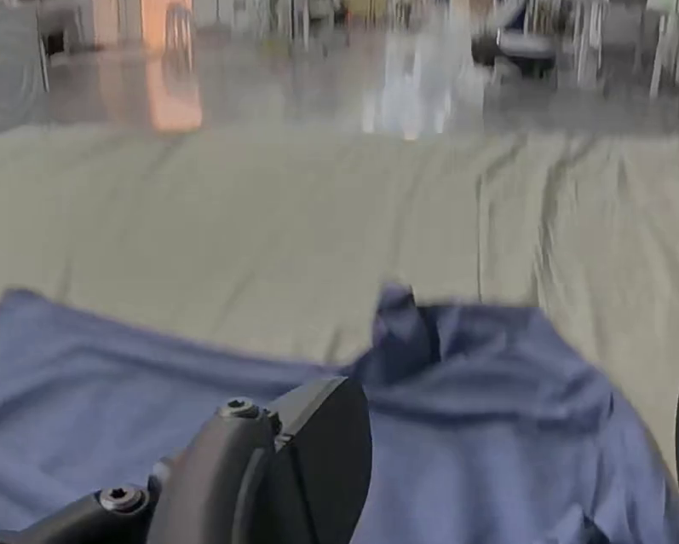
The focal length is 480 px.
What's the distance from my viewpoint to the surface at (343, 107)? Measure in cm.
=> 324 cm.
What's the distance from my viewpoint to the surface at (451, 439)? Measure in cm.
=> 34 cm.
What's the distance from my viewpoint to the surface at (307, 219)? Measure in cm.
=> 66 cm.
